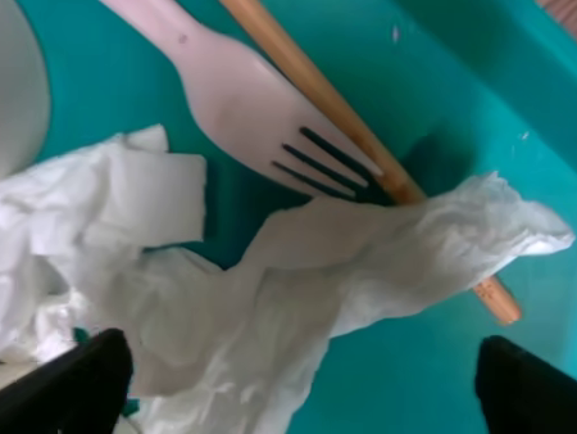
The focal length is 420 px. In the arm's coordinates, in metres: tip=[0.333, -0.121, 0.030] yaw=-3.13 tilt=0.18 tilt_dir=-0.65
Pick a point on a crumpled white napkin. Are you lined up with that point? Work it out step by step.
Crumpled white napkin: at (277, 292)
Where the gripper would land: (307, 326)
Gap right in the picture ≈ -0.009 m
Gap up in the picture ≈ 0.006 m
Picture right, in the arm's axes = (cos(yaw), sin(yaw)) = (cos(-3.13), sin(-3.13)) = (-1.000, -0.012)
Picture up, in the arm's axes = (-sin(yaw), cos(yaw)) = (0.012, -1.000)
Move = gap right × picture right + gap up × picture up = -0.009 × (-1.000, -0.012) + 0.006 × (0.012, -1.000) = (0.009, -0.006) m
Goal = tip + move = (0.333, -0.121) + (0.009, -0.006) = (0.342, -0.127) m
Length of the move = √(0.009² + (-0.006)²) = 0.011 m
Lined up (within 0.02 m)? 0.011 < 0.02, so yes
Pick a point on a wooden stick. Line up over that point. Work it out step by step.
Wooden stick: at (292, 67)
Where the gripper would land: (307, 326)
Gap right in the picture ≈ -0.007 m
Gap up in the picture ≈ 0.061 m
Picture right, in the arm's axes = (cos(yaw), sin(yaw)) = (cos(-3.13), sin(-3.13)) = (-1.000, -0.012)
Picture up, in the arm's axes = (-sin(yaw), cos(yaw)) = (0.012, -1.000)
Move = gap right × picture right + gap up × picture up = -0.007 × (-1.000, -0.012) + 0.061 × (0.012, -1.000) = (0.008, -0.061) m
Goal = tip + move = (0.333, -0.121) + (0.008, -0.061) = (0.341, -0.182) m
Length of the move = √(0.008² + (-0.061)²) = 0.062 m
Lined up before moving (within 0.02 m)? 0.062 ≥ 0.02, so no
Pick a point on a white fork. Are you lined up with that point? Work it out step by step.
White fork: at (235, 94)
Where the gripper would land: (307, 326)
Gap right in the picture ≈ -0.019 m
Gap up in the picture ≈ 0.055 m
Picture right, in the arm's axes = (cos(yaw), sin(yaw)) = (cos(-3.13), sin(-3.13)) = (-1.000, -0.012)
Picture up, in the arm's axes = (-sin(yaw), cos(yaw)) = (0.012, -1.000)
Move = gap right × picture right + gap up × picture up = -0.019 × (-1.000, -0.012) + 0.055 × (0.012, -1.000) = (0.020, -0.055) m
Goal = tip + move = (0.333, -0.121) + (0.020, -0.055) = (0.353, -0.176) m
Length of the move = √(0.020² + (-0.055)²) = 0.059 m
Lined up (within 0.02 m)? 0.059 ≥ 0.02, so no
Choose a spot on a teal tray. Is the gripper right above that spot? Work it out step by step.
Teal tray: at (572, 191)
Where the gripper would land: (307, 326)
Gap right in the picture ≈ 0.066 m
Gap up in the picture ≈ 0.031 m
Picture right, in the arm's axes = (cos(yaw), sin(yaw)) = (cos(-3.13), sin(-3.13)) = (-1.000, -0.012)
Picture up, in the arm's axes = (-sin(yaw), cos(yaw)) = (0.012, -1.000)
Move = gap right × picture right + gap up × picture up = 0.066 × (-1.000, -0.012) + 0.031 × (0.012, -1.000) = (-0.066, -0.032) m
Goal = tip + move = (0.333, -0.121) + (-0.066, -0.032) = (0.267, -0.153) m
Length of the move = √((-0.066)² + (-0.032)²) = 0.073 m
Lined up (within 0.02 m)? 0.073 ≥ 0.02, so no
